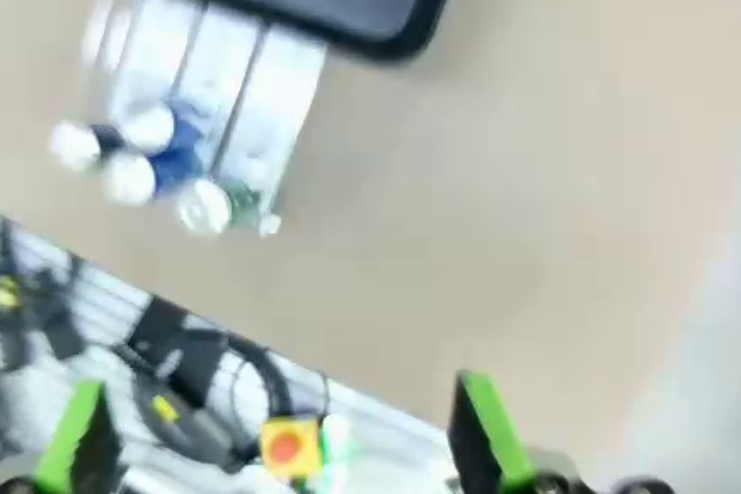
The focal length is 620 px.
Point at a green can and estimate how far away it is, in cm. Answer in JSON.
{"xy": [215, 205], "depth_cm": 53.5}
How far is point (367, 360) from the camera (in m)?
0.67
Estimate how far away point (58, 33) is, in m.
0.69
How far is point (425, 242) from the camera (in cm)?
64.7
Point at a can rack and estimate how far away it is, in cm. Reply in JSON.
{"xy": [157, 43], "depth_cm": 66.6}
